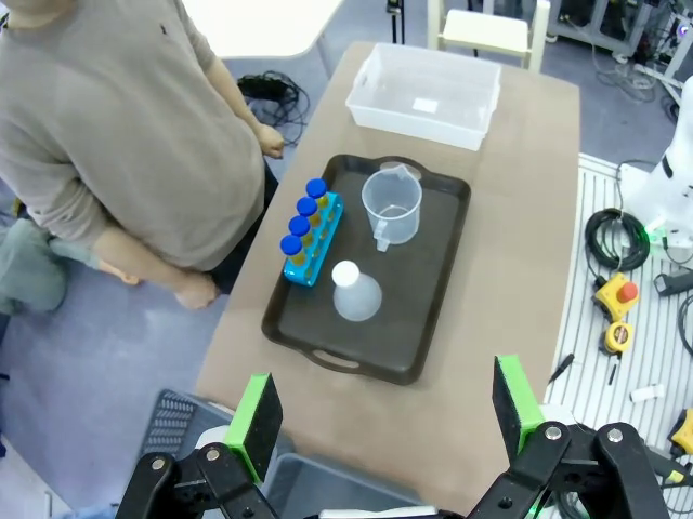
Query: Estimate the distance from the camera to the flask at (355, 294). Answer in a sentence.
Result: The flask at (355, 294) sits 595 millimeters from the camera.
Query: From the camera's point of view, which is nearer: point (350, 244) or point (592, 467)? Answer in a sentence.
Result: Of point (350, 244) and point (592, 467), nearest the camera position is point (592, 467).
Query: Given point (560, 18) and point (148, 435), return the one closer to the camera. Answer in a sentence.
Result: Of the two, point (560, 18) and point (148, 435), the one nearest the camera is point (148, 435).
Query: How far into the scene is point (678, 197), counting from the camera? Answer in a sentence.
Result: Point (678, 197) is at a depth of 609 millimeters.
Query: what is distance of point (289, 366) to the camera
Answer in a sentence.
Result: In this image, the depth of point (289, 366) is roughly 671 millimeters.
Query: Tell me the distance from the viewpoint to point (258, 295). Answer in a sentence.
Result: Point (258, 295) is at a depth of 725 millimeters.
